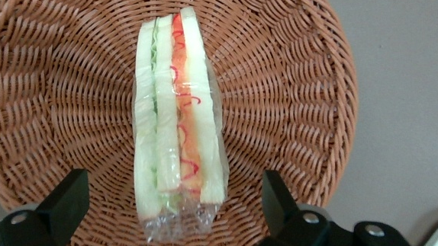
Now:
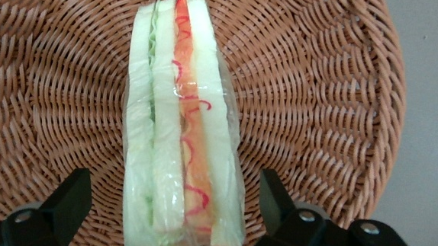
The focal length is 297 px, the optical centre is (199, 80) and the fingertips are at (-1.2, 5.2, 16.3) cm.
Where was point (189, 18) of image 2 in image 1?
[183, 32]
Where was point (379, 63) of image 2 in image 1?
[335, 68]
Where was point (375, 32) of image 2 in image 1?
[331, 43]
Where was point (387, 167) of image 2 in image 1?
[345, 151]
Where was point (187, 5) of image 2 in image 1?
[181, 22]
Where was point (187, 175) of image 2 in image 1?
[183, 152]
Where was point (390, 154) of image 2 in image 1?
[347, 141]
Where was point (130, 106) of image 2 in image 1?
[137, 101]
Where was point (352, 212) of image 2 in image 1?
[318, 190]
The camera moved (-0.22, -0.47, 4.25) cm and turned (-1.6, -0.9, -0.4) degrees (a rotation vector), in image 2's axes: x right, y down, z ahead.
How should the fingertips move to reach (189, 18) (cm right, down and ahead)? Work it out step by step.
Match in image 1: (183, 32)
Lens distortion: small
Corrected for the turn = (183, 32) rotated by (1.6, 0.9, 0.4) degrees = (188, 23)
Shift in y = 23 - 18 = 5 px, too small to triangulate
Estimated depth ~ 16.7 cm
Right of the camera = (x - centre x) * depth / focal length = (189 - 199) * 16.7 / 297 = -0.6 cm
Down from the camera = (y - centre y) * depth / focal length = (18 - 80) * 16.7 / 297 = -3.5 cm
From the fingertips = (right, down, depth) - fingertips = (-0.6, -3.5, 16.7) - (-1.2, 5.2, 16.3) = (0.6, -8.7, 0.4) cm
Between the fingers? no
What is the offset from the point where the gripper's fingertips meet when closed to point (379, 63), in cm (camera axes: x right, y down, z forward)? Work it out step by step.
Match in image 1: (335, 68)
Lens distortion: small
Corrected for the turn = (335, 68) rotated by (1.6, 0.9, 0.4) degrees = (341, 61)
Shift in x = 341 - 379 = -38 px
Pixels from centre = 341 - 199 = 142 px
Depth = (focal length * move right - pixels from centre * move ahead) / shift = (297 * (-0.22) - 142 * 4.25) / (-38) = (-65.34 - 603.5) / (-38) = -668.84 / (-38) = 17.6 cm
Right of the camera = (x - centre x) * depth / focal length = (379 - 199) * 17.6 / 297 = 10.7 cm
Down from the camera = (y - centre y) * depth / focal length = (63 - 80) * 17.6 / 297 = -1.0 cm
From the fingertips = (right, down, depth) - fingertips = (10.7, -1.0, 17.6) - (-1.2, 5.2, 16.3) = (11.9, -6.2, 1.3) cm
Between the fingers? no
